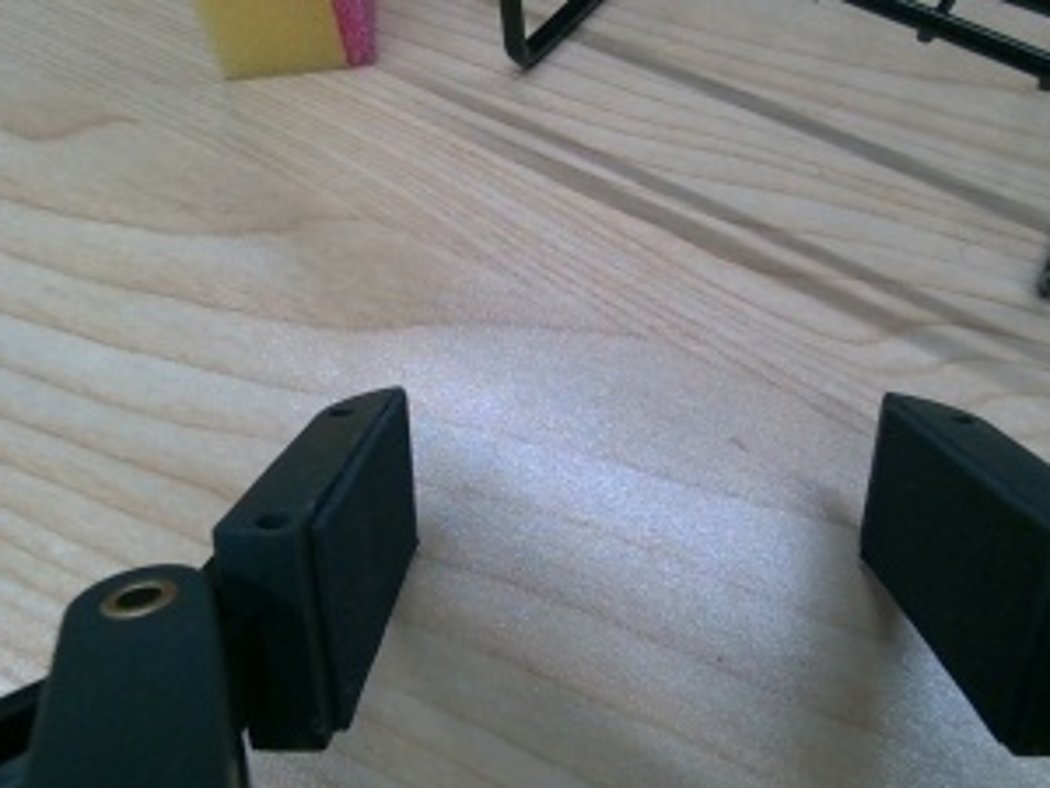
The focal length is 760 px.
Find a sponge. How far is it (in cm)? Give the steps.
Position in the image: (274, 36)
Edge pixels: (211, 38), (372, 38)
Size in pixels = 372 - 211 = 161 px
Physical size ≈ 3.0 cm
Depth = focal length × physical size / size in pixels = 760 × 3.0 / 161 = 14.2 cm
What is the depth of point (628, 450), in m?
0.113
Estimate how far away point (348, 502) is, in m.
0.071
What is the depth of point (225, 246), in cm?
13.2
